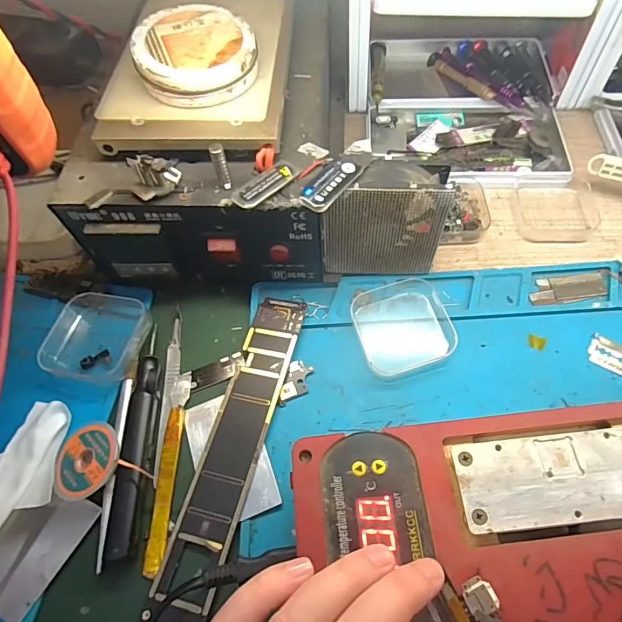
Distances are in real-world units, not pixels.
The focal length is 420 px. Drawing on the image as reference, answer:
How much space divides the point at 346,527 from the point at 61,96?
1.516 feet

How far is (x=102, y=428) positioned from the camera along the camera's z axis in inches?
10.40

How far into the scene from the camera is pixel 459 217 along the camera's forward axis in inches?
13.52

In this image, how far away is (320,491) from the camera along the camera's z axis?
0.651ft

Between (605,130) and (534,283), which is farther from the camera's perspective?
(605,130)

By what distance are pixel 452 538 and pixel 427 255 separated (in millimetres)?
188

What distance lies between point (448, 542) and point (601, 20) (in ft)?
1.376

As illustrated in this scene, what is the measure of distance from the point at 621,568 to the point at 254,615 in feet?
0.515

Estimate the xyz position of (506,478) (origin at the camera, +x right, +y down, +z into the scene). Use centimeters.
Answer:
(9.3, 7.9, 19.0)

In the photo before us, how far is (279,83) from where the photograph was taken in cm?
29.4

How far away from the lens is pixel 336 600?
0.152m

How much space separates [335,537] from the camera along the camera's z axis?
0.614 ft

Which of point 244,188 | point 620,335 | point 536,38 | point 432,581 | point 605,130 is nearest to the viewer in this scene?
point 432,581

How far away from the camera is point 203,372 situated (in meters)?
0.300

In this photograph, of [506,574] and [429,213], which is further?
[429,213]

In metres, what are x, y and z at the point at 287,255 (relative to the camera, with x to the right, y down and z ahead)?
(-0.015, -0.036, 0.291)

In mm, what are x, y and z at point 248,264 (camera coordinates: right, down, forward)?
(-42, -32, 304)

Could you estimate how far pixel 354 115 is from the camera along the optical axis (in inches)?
17.01

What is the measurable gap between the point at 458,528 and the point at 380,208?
0.607 feet

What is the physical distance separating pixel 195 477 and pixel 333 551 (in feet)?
0.362

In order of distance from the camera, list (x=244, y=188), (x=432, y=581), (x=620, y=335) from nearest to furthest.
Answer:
(x=432, y=581), (x=244, y=188), (x=620, y=335)

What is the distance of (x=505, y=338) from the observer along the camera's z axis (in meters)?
0.292

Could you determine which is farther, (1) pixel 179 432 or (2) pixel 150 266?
(2) pixel 150 266
